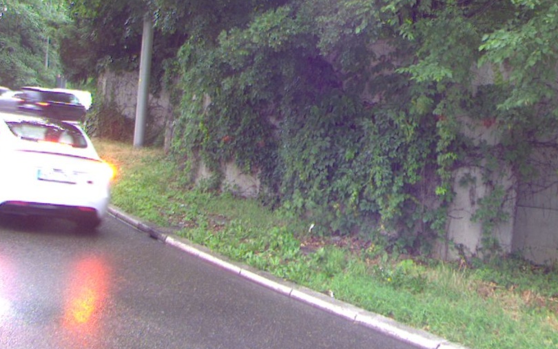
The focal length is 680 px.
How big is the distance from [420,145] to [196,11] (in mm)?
4380

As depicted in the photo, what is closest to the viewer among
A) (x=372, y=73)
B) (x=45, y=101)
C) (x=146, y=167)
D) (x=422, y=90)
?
(x=422, y=90)

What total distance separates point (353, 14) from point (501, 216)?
11.3 ft

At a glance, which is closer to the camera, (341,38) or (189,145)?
(341,38)

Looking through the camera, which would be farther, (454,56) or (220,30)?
(220,30)

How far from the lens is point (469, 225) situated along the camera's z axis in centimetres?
932

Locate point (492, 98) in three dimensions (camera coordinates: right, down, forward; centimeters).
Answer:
(275, -93, 854)

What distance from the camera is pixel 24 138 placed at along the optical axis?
924 centimetres

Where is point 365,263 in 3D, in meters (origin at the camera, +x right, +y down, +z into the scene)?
(1.07, 1.03, 8.28)

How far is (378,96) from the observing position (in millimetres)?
9772

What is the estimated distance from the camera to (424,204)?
9.42 metres

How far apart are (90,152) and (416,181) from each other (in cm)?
441

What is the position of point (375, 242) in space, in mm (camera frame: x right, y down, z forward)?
(1279, 860, 8983)

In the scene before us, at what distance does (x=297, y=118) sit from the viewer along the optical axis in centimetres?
1081

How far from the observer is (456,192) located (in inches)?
368

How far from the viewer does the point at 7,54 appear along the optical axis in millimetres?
64868

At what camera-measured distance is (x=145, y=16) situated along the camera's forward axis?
21348mm

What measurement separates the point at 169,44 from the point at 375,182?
17282 mm

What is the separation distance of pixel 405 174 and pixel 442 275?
2.09m

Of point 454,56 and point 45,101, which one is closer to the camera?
point 454,56

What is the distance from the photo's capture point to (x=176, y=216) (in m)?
11.6

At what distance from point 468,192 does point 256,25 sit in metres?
3.83

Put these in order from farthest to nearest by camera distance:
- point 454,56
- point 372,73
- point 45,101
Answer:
point 45,101
point 372,73
point 454,56
